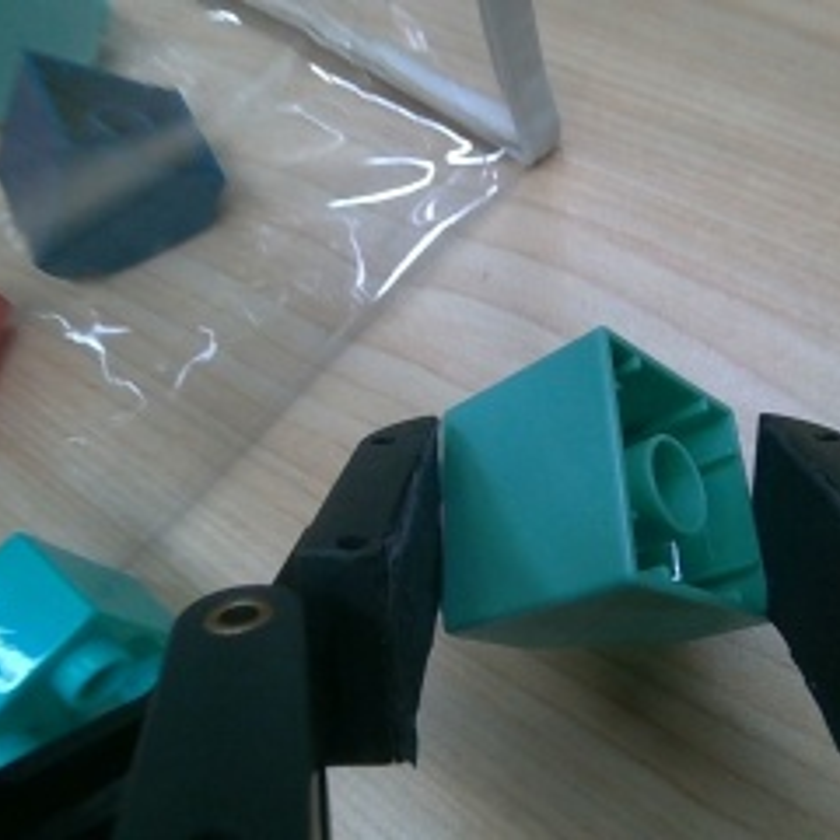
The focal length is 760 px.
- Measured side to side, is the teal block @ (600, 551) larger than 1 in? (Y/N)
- Y.
